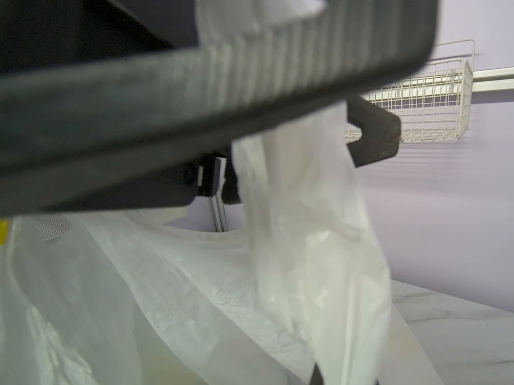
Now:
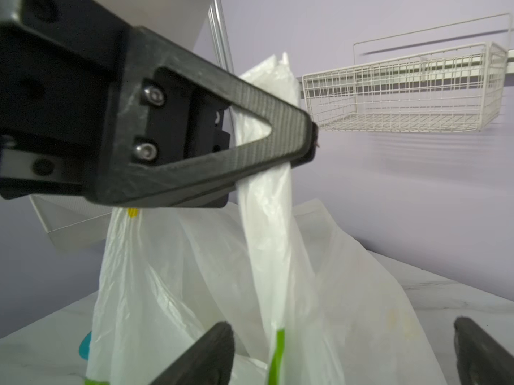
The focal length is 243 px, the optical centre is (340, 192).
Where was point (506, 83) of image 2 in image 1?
[472, 100]
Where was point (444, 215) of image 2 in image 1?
[421, 226]
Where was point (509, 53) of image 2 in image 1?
[474, 74]
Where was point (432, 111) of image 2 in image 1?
[407, 127]
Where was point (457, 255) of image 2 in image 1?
[435, 265]
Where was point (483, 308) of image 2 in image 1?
[464, 316]
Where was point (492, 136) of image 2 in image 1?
[462, 149]
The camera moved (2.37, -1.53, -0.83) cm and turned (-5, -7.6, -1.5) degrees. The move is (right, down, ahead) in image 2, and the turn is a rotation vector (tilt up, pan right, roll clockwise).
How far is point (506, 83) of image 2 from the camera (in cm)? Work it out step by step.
In image 1: (472, 100)
Lens distortion: small, but non-square pixels can throw off triangulation
Depth ≈ 37.3 cm
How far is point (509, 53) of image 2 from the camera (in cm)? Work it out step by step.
In image 1: (474, 74)
Lens distortion: small, but non-square pixels can throw off triangulation
Depth ≈ 34.3 cm
